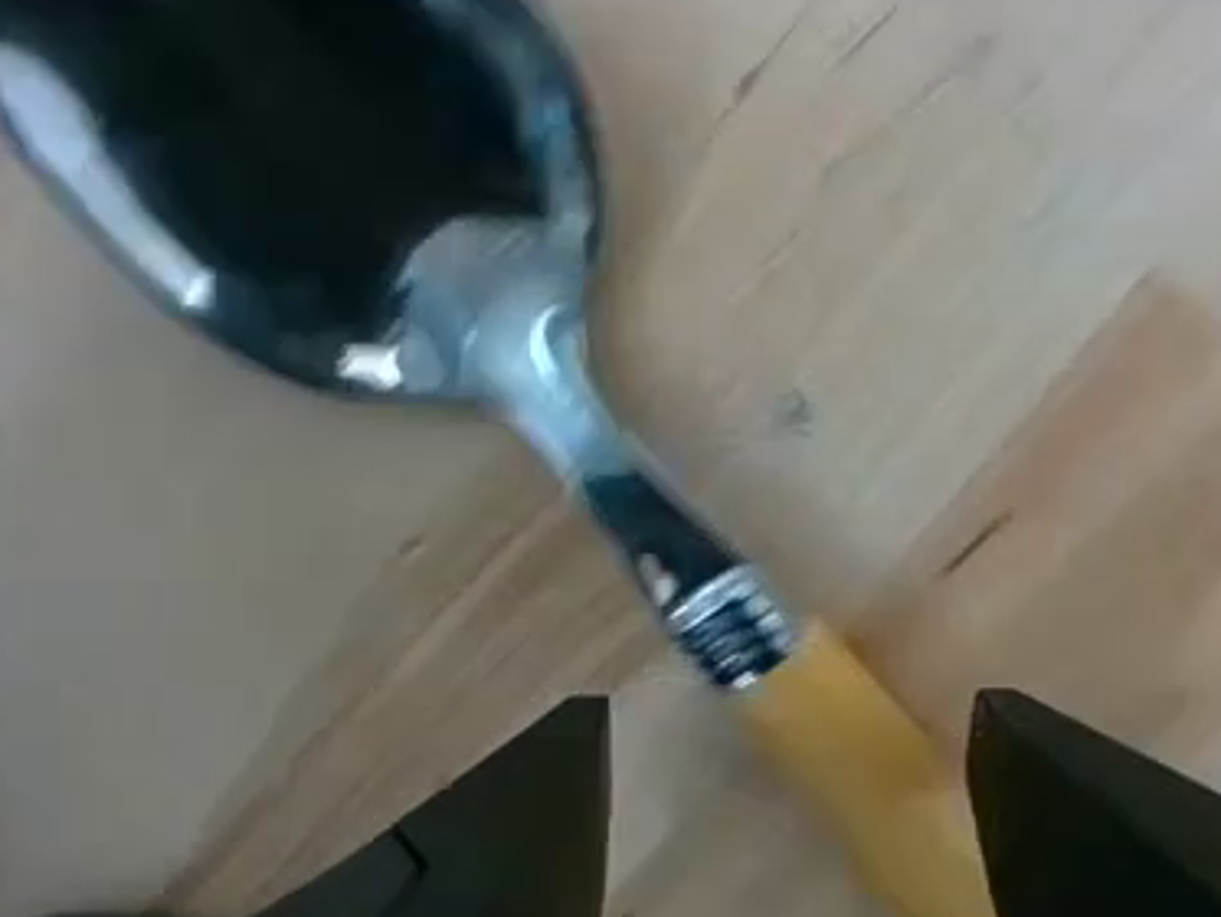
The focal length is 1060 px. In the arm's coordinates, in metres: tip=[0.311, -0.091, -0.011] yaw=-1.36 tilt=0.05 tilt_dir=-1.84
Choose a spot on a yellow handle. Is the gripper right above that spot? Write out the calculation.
Yellow handle: pixel (852, 751)
Going straight down, the gripper lands at: (794, 735)
Gap right in the image ≈ 0.005 m
Gap up in the image ≈ 0.001 m
Image right, in the arm's axes = (cos(yaw), sin(yaw)) = (cos(-1.36), sin(-1.36)) = (0.209, -0.978)
Image up, in the arm's axes = (-sin(yaw), cos(yaw)) = (0.978, 0.209)
Move = gap right × image right + gap up × image up = 0.005 × (0.209, -0.978) + 0.001 × (0.978, 0.209) = (0.002, -0.005) m
Goal = tip + move = (0.311, -0.091) + (0.002, -0.005) = (0.313, -0.096) m
Length of the move = √(0.002² + (-0.005)²) = 0.005 m
Lined up (within 0.02 m)? 0.005 < 0.02, so yes
